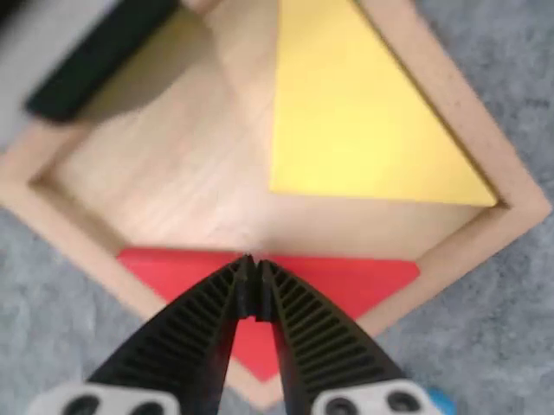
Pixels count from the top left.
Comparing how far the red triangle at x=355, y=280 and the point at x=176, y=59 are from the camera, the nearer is the point at x=176, y=59.
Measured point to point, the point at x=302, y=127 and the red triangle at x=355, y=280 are 5.5cm apart.
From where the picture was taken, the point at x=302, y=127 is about 11.4cm away.
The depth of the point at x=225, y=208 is 12.6cm.
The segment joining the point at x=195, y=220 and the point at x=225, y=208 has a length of 1.1cm.
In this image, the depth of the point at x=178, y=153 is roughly 11.8cm.
